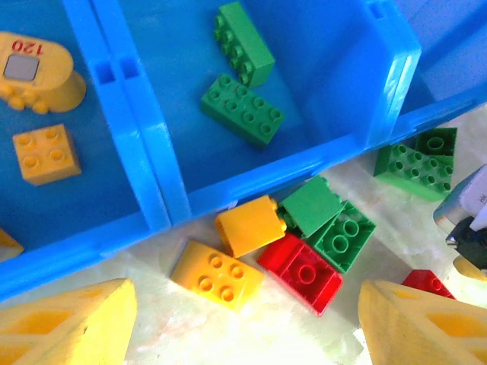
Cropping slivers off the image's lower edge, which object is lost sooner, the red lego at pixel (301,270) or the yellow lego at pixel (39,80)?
the red lego

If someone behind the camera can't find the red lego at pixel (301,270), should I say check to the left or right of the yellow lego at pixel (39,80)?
right

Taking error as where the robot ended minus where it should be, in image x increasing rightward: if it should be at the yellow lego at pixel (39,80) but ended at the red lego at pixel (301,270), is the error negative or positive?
positive

